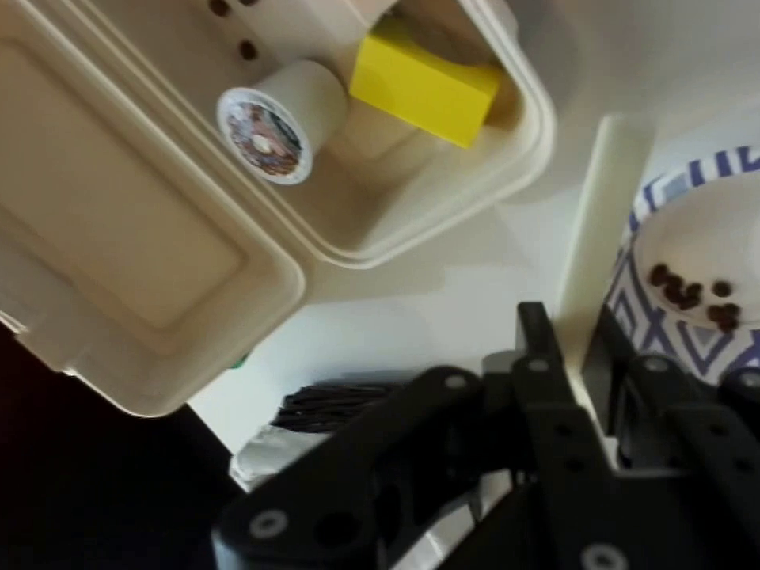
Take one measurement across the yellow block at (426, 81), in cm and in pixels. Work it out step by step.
Real span ≈ 6.0 cm
Endpoints: (360, 50), (488, 111)
Apparent span = √((488 − 360)² + (111 − 50)²) = 142 px
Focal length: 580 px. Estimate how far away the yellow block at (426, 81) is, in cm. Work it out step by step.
Depth = focal length × real span / apparent span = 580 × 6.0 / 142 = 24.5 cm
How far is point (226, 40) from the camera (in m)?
0.293
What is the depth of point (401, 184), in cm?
31.7
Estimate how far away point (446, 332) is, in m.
0.392
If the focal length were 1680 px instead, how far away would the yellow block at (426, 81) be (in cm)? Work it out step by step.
Depth = focal length × real span / apparent span = 1680 × 6.0 / 142 = 71.0 cm
